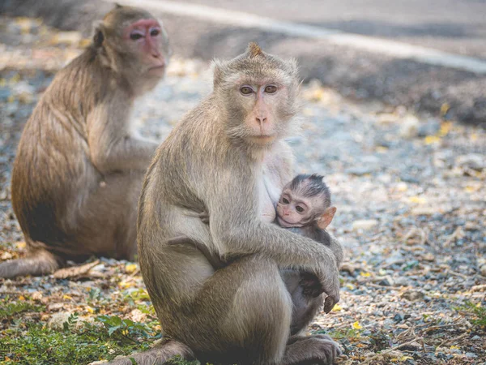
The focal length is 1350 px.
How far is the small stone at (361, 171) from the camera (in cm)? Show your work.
Opposite edges: (346, 171), (373, 170)
Real size ≈ 28.5 cm
Apparent size = √((373 − 346)² + (171 − 170)²) = 27 px
Distance from the camera = focal length × real size ÷ apparent size = 1350 × 28.5 ÷ 27 = 1425.0 cm
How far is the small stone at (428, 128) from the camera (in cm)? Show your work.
Opposite edges: (417, 130), (439, 125)
Real size ≈ 26.1 cm
Apparent size = √((439 − 417)² + (130 − 125)²) = 23 px
Distance from the camera = focal length × real size ÷ apparent size = 1350 × 26.1 ÷ 23 = 1532.0 cm
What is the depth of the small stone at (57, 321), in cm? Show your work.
Opposite edges: (48, 321), (68, 321)
Real size ≈ 12.9 cm
Apparent size = 68 − 48 = 20 px
Distance from the camera = focal length × real size ÷ apparent size = 1350 × 12.9 ÷ 20 = 870.8 cm
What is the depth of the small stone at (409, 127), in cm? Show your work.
Opposite edges: (409, 115), (409, 137)
Real size ≈ 25.8 cm
Apparent size = 137 − 115 = 22 px
Distance from the camera = focal length × real size ÷ apparent size = 1350 × 25.8 ÷ 22 = 1583.2 cm
